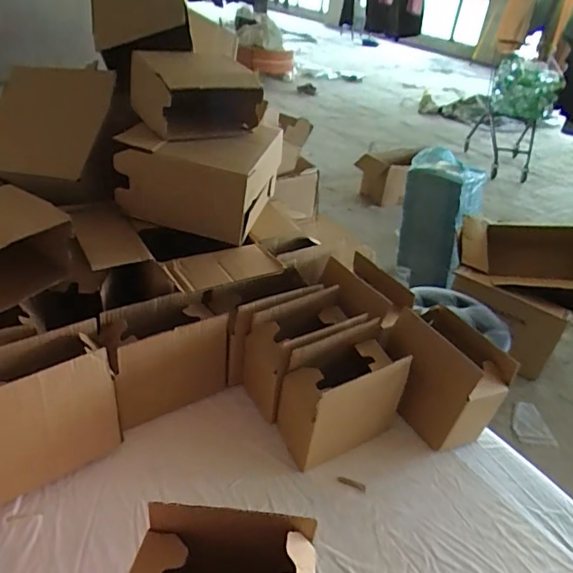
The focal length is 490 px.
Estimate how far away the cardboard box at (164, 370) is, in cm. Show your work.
Opposite edges: (107, 355), (228, 322)
Real span ≈ 19.1 cm
Apparent span = sqrt((228 - 107)^2 + (355 - 322)^2) = 125 px
Depth = focal length * real span / apparent span = 490 * 19.1 / 125 = 74.9 cm
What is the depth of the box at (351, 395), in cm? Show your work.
Opposite edges: (276, 425), (412, 357)
Real span ≈ 23.4 cm
Apparent span = sqrt((412 - 276)^2 + (425 - 357)^2) = 152 px
Depth = focal length * real span / apparent span = 490 * 23.4 / 152 = 75.4 cm
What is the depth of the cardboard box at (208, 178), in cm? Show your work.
Opposite edges: (114, 193), (279, 165)
Real span ≈ 29.8 cm
Apparent span = sqrt((279 - 114)^2 + (193 - 165)^2) = 167 px
Depth = focal length * real span / apparent span = 490 * 29.8 / 167 = 87.4 cm
